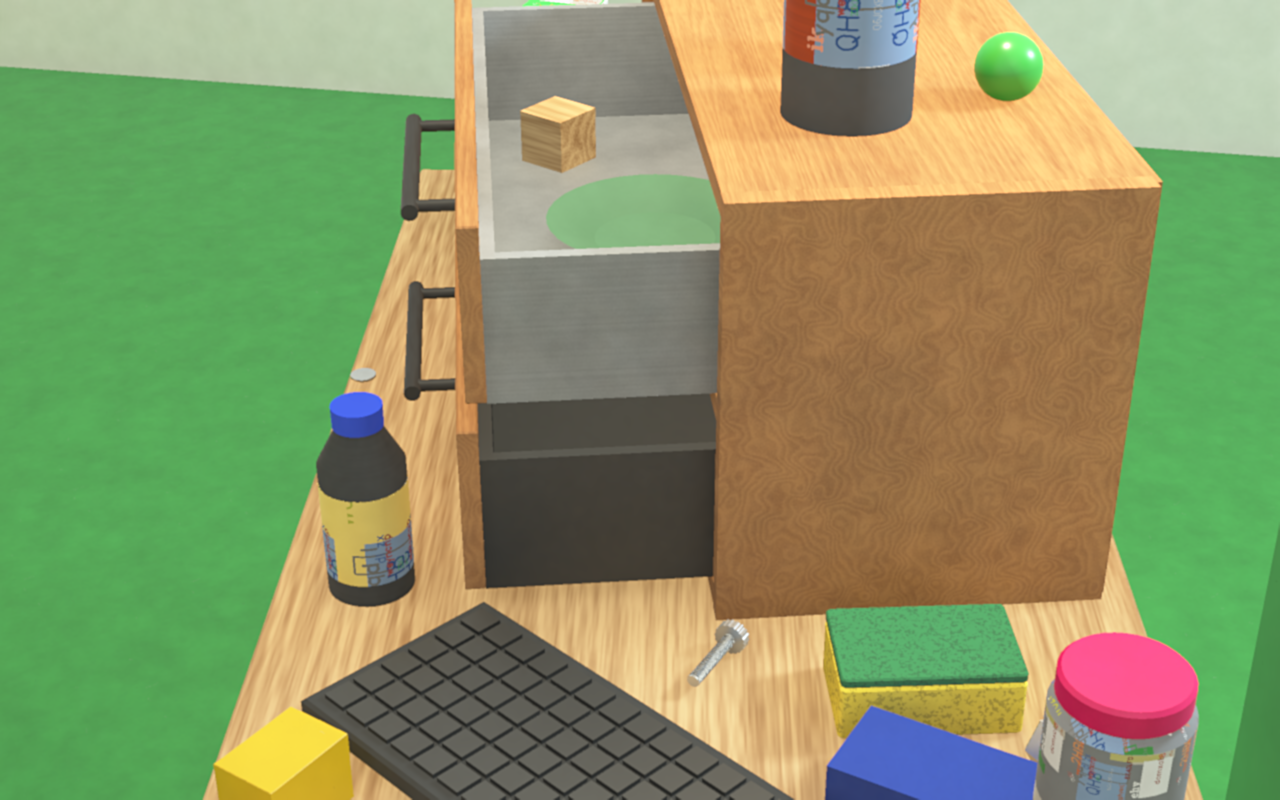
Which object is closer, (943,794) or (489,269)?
(943,794)

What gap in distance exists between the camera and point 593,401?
1.280 meters

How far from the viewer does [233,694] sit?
2.440 meters

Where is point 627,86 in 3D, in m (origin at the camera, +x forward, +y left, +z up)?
(1.398, 0.009, 0.235)

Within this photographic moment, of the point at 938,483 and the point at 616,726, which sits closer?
the point at 616,726

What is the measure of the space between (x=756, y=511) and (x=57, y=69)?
3907 millimetres

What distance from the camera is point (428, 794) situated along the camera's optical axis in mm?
939

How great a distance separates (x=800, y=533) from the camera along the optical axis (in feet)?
3.491

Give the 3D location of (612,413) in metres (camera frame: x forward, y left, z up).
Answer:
(1.266, 0.019, -0.009)

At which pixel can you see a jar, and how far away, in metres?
(1118, 722), 0.802 metres

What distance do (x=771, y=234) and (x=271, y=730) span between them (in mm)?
360

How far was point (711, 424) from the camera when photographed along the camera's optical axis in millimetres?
1253

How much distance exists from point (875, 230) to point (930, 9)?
1.066 feet

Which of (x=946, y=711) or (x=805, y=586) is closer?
(x=946, y=711)

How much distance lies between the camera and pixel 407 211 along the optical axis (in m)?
1.123

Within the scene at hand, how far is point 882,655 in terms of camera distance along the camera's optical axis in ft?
3.258

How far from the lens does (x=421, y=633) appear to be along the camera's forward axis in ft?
3.540

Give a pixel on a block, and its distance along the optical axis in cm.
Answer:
[288,762], 91.7 cm

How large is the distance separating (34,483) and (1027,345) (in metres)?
2.210
